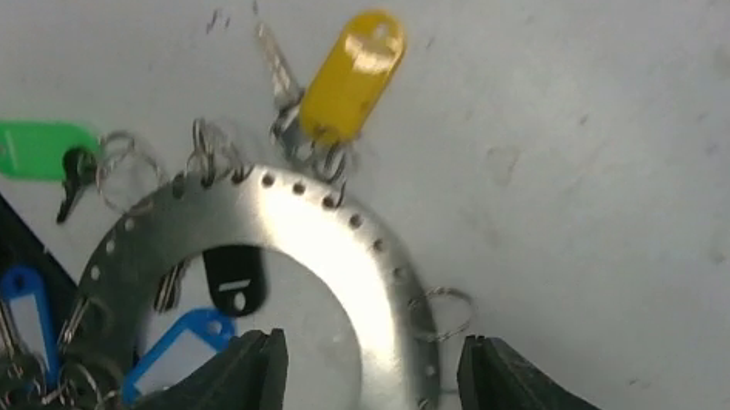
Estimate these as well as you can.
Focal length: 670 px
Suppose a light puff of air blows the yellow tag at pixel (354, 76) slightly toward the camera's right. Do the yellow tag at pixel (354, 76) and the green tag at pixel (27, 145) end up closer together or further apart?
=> Further apart
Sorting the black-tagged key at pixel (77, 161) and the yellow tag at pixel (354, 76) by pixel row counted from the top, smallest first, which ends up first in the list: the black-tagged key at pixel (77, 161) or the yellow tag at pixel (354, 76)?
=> The yellow tag
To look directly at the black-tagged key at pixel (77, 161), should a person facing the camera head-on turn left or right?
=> Right
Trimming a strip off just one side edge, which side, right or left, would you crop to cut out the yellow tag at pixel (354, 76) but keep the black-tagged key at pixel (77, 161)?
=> Right
